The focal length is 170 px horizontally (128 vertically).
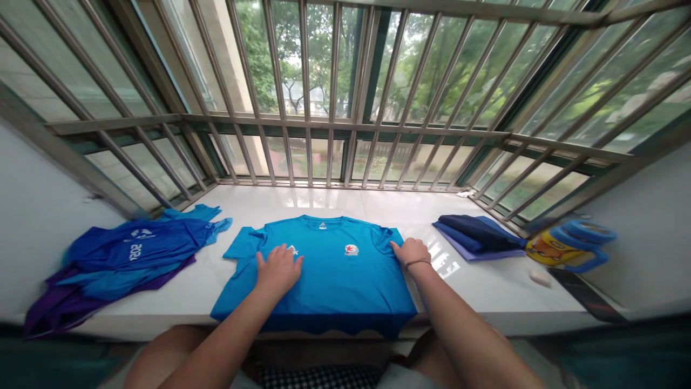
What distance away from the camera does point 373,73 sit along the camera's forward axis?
0.623m

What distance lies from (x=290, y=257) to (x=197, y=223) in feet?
1.423

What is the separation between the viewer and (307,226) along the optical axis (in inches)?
26.58

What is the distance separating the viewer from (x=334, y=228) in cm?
67.5

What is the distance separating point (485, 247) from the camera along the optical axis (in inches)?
23.57

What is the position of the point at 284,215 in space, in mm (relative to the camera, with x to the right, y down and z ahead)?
(-354, 220, 1063)

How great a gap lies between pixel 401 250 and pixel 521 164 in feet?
2.426

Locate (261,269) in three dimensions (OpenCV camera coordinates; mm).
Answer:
(-210, 281, 444)

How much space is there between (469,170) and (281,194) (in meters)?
1.114

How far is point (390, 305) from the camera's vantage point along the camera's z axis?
1.396ft

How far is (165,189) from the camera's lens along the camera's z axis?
1623 mm

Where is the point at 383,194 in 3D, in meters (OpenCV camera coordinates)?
(0.260, 0.041, 1.016)

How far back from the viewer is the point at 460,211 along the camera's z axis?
906mm

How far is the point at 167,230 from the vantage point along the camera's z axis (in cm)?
56.9

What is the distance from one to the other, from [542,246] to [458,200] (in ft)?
1.391

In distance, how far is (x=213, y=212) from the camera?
0.705m
